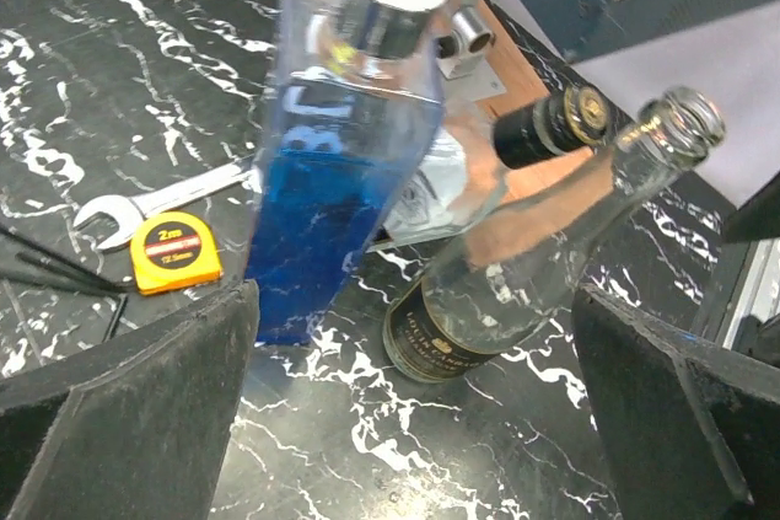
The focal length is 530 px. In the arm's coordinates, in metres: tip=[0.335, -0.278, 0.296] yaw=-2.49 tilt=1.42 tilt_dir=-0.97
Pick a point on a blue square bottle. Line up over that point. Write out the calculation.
Blue square bottle: at (353, 119)
Spot straight below the gripper: (279, 443)
Error right in the image ≈ -0.019 m, after correcting for the viewing angle (in raw pixels, the point is right of the landing spot)
Error up in the image ≈ 0.067 m
Image right, in the arm's axes = (cos(yaw), sin(yaw)) = (cos(-2.49), sin(-2.49)) = (-0.795, -0.606)
Image up, in the arm's axes = (-sin(yaw), cos(yaw)) = (0.606, -0.795)
Move = error right * image right + error up * image up = -0.019 * (-0.795, -0.606) + 0.067 * (0.606, -0.795) = (0.056, -0.042) m
Target = tip + move = (0.335, -0.278) + (0.056, -0.042) = (0.391, -0.320) m
Length of the move = sqrt(0.056^2 + (-0.042)^2) = 0.070 m
Lined up already (within 0.02 m)? 0.070 >= 0.02, so no
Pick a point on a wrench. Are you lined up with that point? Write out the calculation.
Wrench: at (129, 209)
Spot straight below the gripper: (279, 443)
Error right in the image ≈ -0.135 m
Error up in the image ≈ 0.157 m
Image right, in the arm's axes = (cos(yaw), sin(yaw)) = (cos(-2.49), sin(-2.49)) = (-0.795, -0.606)
Image up, in the arm's axes = (-sin(yaw), cos(yaw)) = (0.606, -0.795)
Move = error right * image right + error up * image up = -0.135 * (-0.795, -0.606) + 0.157 * (0.606, -0.795) = (0.202, -0.043) m
Target = tip + move = (0.335, -0.278) + (0.202, -0.043) = (0.537, -0.321) m
Length of the move = sqrt(0.202^2 + (-0.043)^2) = 0.207 m
Lined up (within 0.02 m)? 0.207 >= 0.02, so no
